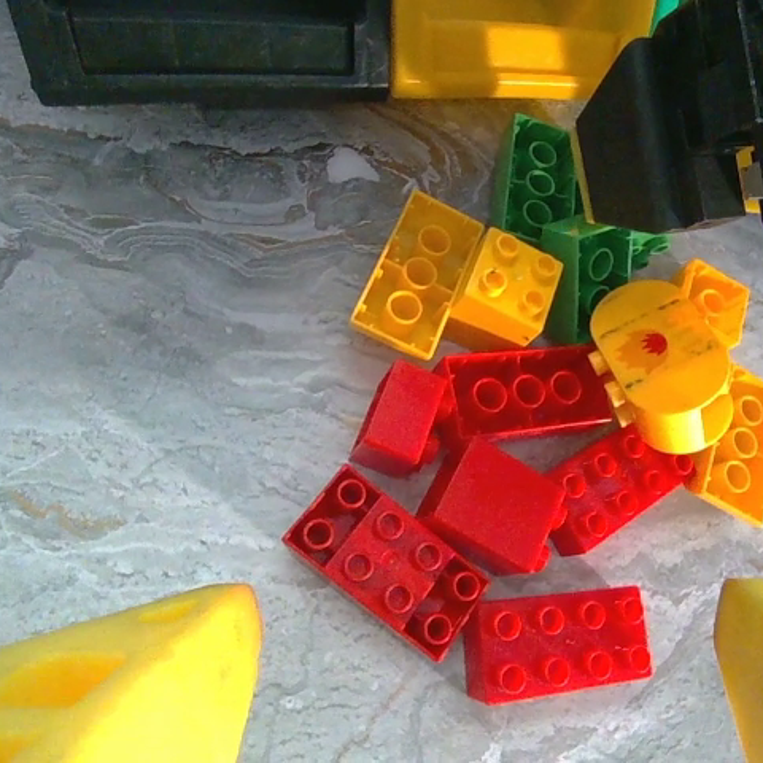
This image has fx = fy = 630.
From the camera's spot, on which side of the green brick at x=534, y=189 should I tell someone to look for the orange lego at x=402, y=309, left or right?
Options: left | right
left
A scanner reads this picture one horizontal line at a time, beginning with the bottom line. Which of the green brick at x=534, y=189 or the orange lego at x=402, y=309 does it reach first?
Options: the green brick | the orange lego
the orange lego
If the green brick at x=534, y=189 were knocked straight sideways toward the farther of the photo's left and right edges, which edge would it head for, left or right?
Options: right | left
left
